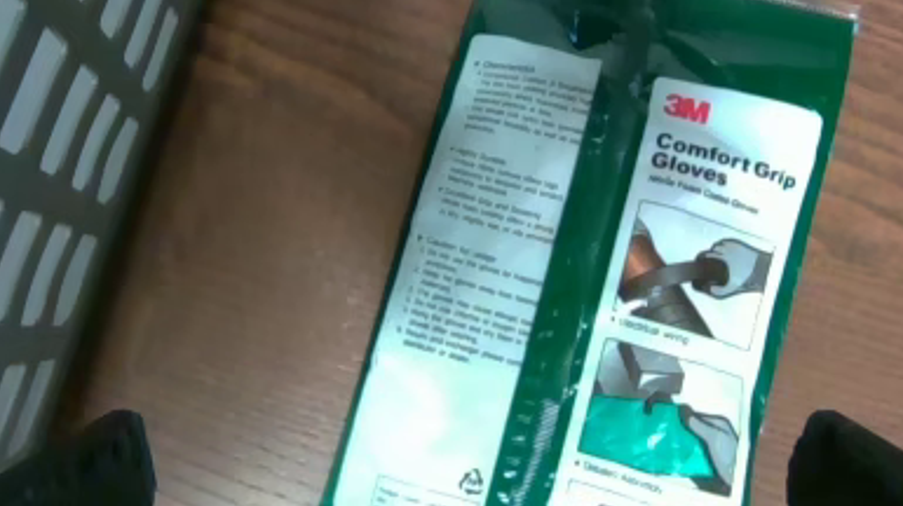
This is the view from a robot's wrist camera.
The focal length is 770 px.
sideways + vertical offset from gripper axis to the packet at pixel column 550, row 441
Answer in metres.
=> right by 0.028 meters, down by 0.111 meters
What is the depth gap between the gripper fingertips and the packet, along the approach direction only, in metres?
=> about 0.114 meters
